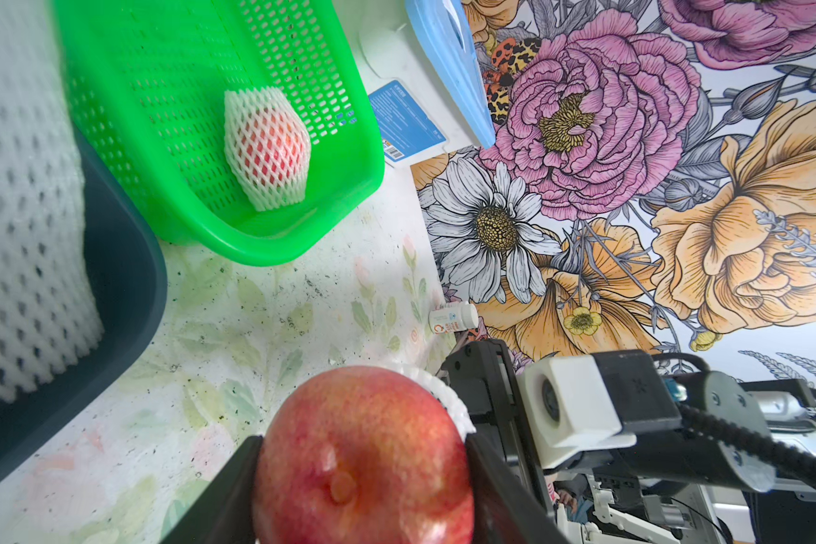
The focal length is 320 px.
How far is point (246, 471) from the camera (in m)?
0.080
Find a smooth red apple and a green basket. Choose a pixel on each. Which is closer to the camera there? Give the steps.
Smooth red apple: pixel (363, 486), depth ≈ 7.7 cm
Green basket: pixel (157, 57), depth ≈ 25.7 cm
Compare the depths: 7.7 < 25.7
Closer: smooth red apple
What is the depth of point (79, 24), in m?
0.130
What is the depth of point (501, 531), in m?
0.070
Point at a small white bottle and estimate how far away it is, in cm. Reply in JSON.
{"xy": [454, 316], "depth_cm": 58.0}
